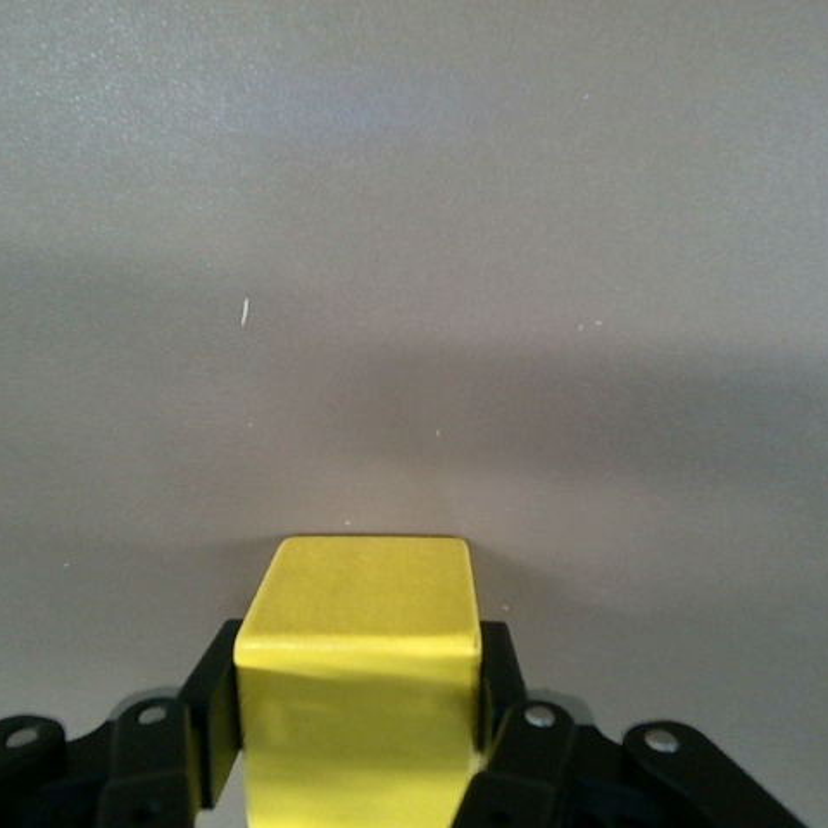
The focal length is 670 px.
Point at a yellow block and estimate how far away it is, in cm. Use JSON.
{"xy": [357, 654], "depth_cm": 12.9}
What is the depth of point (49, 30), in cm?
14.7
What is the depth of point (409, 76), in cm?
14.8
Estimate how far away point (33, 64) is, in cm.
14.9
